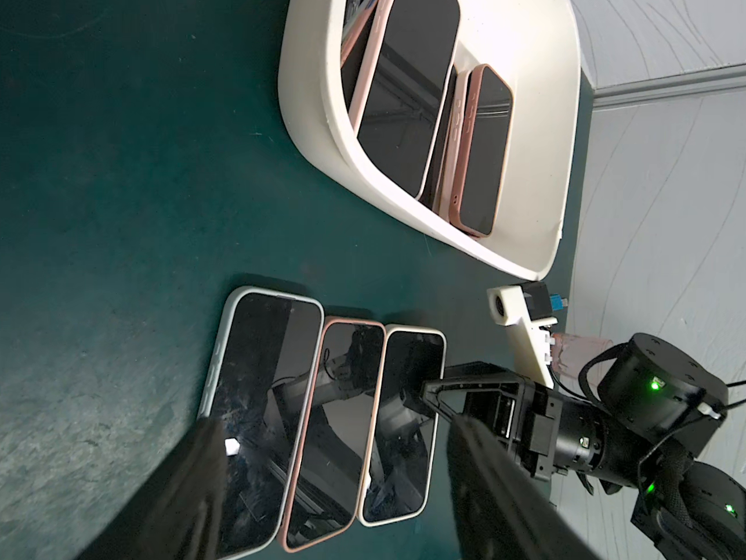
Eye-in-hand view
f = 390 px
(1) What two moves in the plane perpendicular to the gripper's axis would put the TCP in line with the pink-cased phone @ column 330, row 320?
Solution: Left: 0.6 centimeters and down: 9.7 centimeters.
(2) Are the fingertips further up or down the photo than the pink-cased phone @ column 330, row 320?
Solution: Down.
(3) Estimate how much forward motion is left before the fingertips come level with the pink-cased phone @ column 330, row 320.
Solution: Approx. 15.8 centimeters.
